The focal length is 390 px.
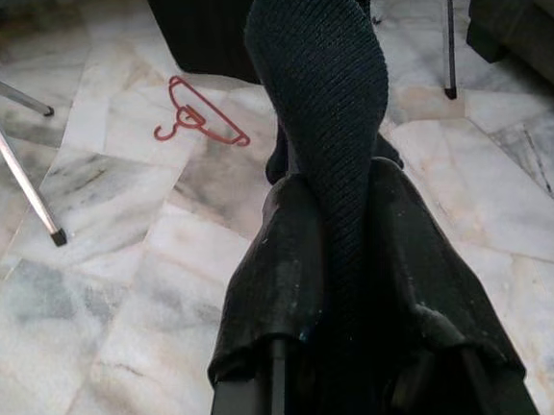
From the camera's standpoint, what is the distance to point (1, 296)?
2.571 ft

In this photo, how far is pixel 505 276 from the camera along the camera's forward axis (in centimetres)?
77.2

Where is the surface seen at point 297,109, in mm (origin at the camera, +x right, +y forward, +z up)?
(4, 71, 18)

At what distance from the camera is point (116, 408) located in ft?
2.169

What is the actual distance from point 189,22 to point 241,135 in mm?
280

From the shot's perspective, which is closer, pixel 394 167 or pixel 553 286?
pixel 394 167

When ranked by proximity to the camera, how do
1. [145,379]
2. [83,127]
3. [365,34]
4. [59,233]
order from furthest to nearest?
[83,127] → [59,233] → [145,379] → [365,34]

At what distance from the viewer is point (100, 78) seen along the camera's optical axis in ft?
3.750

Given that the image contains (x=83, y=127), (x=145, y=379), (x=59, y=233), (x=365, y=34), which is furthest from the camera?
(x=83, y=127)

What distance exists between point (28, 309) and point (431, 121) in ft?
3.321

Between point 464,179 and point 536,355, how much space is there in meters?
0.399

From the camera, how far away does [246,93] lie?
107.9cm

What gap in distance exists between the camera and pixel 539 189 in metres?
0.878

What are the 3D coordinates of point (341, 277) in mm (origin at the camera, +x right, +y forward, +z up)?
(11, 66, -12)

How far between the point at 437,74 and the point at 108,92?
935 mm

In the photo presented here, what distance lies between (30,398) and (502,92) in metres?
1.287

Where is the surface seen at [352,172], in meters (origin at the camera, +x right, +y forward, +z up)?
(0.013, 0.069, 0.006)

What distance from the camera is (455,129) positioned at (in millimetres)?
981

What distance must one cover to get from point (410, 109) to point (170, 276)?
2.402 ft

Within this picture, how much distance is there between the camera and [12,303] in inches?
30.50

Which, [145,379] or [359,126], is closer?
[359,126]

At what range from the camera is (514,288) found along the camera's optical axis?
0.758 m

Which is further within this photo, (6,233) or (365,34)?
(6,233)
